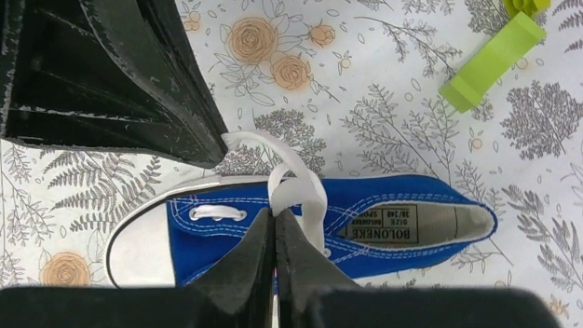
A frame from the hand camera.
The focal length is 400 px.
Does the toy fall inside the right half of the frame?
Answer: yes
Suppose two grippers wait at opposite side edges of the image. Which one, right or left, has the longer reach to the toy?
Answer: left
